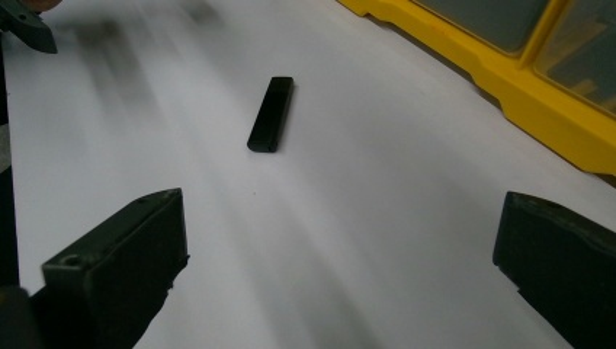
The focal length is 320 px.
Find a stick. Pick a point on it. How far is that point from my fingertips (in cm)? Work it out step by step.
Where the fingertips would meet: at (332, 192), depth ≈ 11.2 cm
Stick: at (270, 114), depth ≈ 20.4 cm
Forward = object depth - fingertip depth = 20.4 - 11.2 = 9.2 cm
Right of the fingertips ≈ -3.2 cm
Down from the fingertips ≈ -4.5 cm
Straight-line distance = √(forward² + right² + down²) = √(9.2² + (-3.2)² + (-4.5)²) = 10.7 cm
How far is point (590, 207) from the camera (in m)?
0.155
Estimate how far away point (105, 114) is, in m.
0.238
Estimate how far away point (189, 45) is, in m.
0.272
